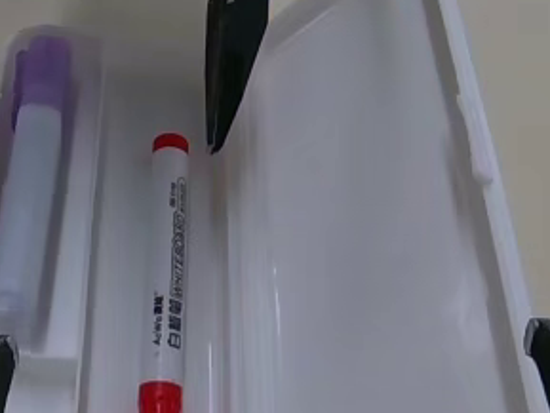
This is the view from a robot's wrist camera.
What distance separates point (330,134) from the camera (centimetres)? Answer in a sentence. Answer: In camera coordinates, point (330,134) has a depth of 25.4 cm.
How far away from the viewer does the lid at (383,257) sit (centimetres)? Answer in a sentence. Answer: Relative to the camera, the lid at (383,257) sits at a depth of 21.3 cm.
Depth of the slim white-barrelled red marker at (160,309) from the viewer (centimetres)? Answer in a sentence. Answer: The depth of the slim white-barrelled red marker at (160,309) is 24.0 cm.
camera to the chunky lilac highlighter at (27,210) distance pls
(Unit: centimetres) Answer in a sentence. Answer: The chunky lilac highlighter at (27,210) has a depth from the camera of 24.4 cm.
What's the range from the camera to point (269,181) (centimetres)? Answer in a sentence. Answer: Point (269,181) lies at roughly 26.8 cm from the camera.
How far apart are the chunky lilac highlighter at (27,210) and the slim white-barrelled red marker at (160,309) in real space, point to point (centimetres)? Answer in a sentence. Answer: Going straight from the chunky lilac highlighter at (27,210) to the slim white-barrelled red marker at (160,309) covers 5.6 cm.
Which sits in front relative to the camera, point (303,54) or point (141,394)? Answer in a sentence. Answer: Of point (303,54) and point (141,394), the shallower in depth is point (141,394).
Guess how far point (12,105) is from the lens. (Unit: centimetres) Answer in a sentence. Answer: The camera sees point (12,105) at a depth of 27.2 cm.
